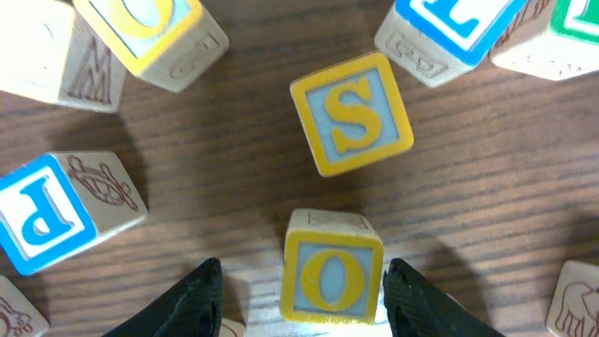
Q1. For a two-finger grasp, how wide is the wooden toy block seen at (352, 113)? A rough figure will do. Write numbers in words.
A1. One inch

